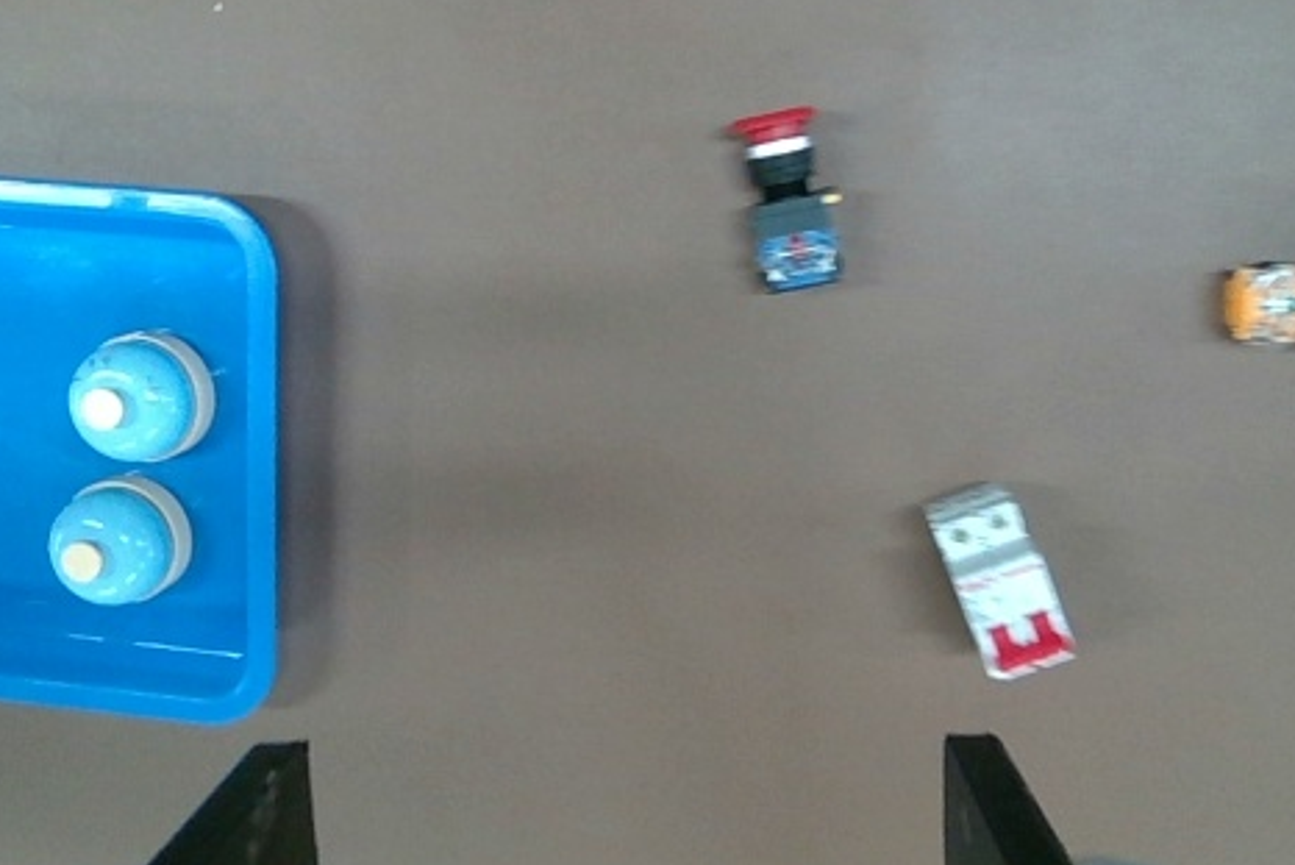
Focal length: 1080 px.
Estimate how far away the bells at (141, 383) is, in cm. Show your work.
Physical size ≈ 6.2 cm
Opposite edges: (141, 332), (141, 463)
Size in pixels = 463 - 332 = 131 px
Depth = focal length · physical size / size in pixels = 1080 · 6.2 / 131 = 51.1 cm
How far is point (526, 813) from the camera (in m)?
0.56
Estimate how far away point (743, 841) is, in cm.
54.6
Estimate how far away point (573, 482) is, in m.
0.53
